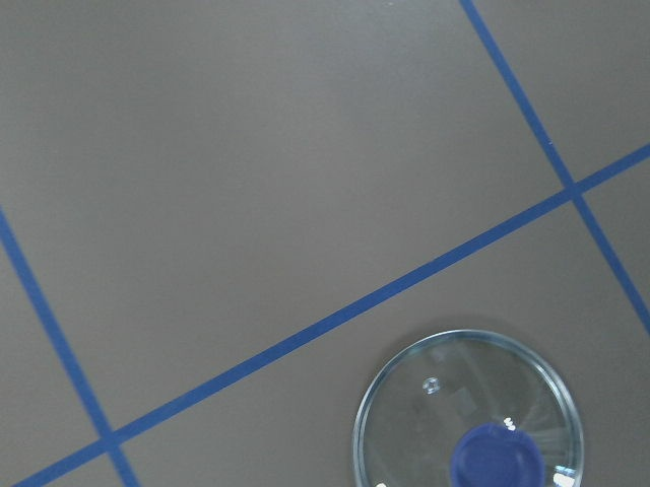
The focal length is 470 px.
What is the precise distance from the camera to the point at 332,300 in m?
0.358

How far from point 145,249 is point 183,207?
4.1cm

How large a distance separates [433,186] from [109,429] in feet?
0.989

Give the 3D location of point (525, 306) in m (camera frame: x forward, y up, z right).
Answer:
(0.371, -0.048, 0.158)

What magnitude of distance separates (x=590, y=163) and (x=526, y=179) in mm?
58

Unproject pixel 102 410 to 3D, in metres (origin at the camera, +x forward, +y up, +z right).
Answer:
(0.336, -0.118, -0.159)

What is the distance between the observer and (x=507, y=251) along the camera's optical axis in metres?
0.374

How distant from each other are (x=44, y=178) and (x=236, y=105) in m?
0.152

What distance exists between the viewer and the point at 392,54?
38.2 cm

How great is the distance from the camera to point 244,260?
1.166 feet

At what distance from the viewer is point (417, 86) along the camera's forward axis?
15.00 inches

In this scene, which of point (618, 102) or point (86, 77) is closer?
point (86, 77)

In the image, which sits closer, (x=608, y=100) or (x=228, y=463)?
(x=228, y=463)

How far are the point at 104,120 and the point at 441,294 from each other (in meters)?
0.290

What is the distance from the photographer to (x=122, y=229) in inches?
13.77

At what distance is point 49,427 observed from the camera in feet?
1.089

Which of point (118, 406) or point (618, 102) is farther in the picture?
point (618, 102)

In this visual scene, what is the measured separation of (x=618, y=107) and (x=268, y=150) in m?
0.295

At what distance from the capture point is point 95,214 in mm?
349

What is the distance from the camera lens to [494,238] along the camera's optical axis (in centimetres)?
37.4

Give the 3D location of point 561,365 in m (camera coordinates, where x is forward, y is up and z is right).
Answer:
(0.368, -0.094, 0.185)
